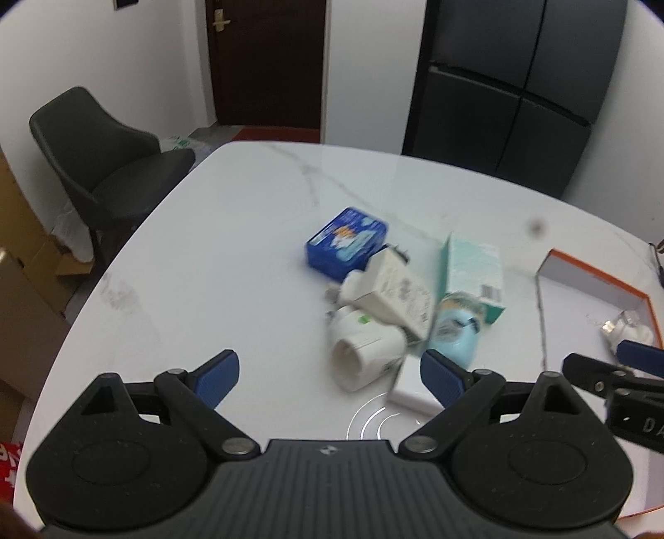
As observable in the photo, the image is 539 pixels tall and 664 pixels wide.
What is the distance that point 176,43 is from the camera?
138.6 centimetres

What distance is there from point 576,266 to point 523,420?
399 millimetres

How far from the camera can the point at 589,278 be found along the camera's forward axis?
32.9cm

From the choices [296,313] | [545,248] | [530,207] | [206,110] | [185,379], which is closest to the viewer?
[185,379]

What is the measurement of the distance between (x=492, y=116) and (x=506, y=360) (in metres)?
1.173

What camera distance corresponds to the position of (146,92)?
53.01 inches

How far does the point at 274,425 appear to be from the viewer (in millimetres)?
238

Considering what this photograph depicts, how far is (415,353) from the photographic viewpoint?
28.6cm

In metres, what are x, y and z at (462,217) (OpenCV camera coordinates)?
(0.195, -0.100, 0.430)

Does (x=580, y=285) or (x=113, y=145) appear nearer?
(x=580, y=285)

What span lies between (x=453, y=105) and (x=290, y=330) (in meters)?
1.192

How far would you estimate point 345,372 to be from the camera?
0.255 metres

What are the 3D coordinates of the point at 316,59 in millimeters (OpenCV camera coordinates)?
(-101, -1478, 1648)

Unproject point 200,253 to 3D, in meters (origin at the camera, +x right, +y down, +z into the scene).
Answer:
(-0.161, -0.038, 0.356)

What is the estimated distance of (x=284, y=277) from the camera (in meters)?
0.339

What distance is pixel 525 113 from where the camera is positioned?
960 millimetres

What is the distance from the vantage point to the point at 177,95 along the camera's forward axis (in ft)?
5.385

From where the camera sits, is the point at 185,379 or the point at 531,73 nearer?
the point at 185,379

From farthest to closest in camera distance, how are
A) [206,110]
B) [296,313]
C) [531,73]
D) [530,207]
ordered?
[206,110] → [531,73] → [530,207] → [296,313]

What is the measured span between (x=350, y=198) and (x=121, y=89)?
1.657 meters

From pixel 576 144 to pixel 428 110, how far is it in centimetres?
73.1

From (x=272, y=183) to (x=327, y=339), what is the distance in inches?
10.88

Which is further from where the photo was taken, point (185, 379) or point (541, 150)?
point (541, 150)
